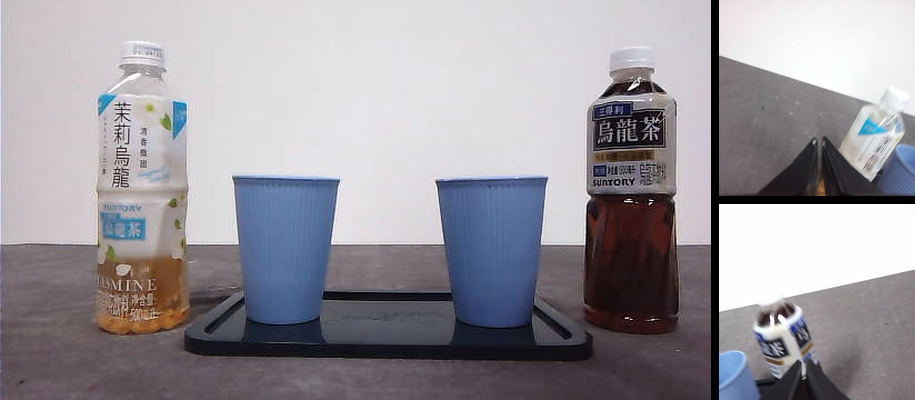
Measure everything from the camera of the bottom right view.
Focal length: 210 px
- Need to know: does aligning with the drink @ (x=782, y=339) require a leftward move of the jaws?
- Yep
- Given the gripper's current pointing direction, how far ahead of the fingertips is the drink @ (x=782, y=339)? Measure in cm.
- That'd be 9.8cm.
